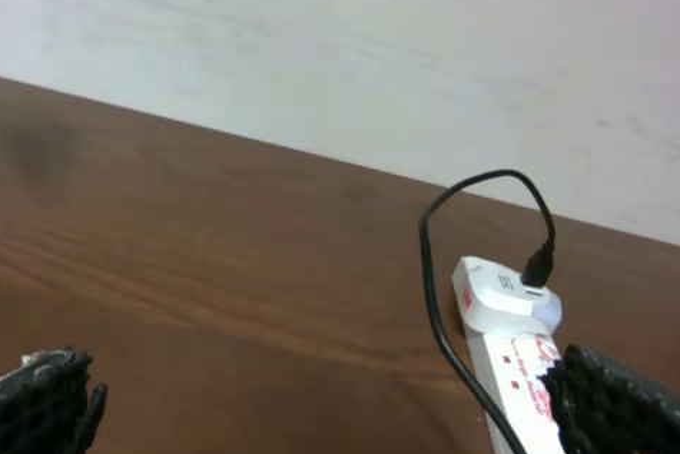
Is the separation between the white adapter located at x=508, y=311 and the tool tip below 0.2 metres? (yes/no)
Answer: No
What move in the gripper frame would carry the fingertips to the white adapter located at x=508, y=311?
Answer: Right by 0.137 metres, down by 0.120 metres and forward by 0.200 metres
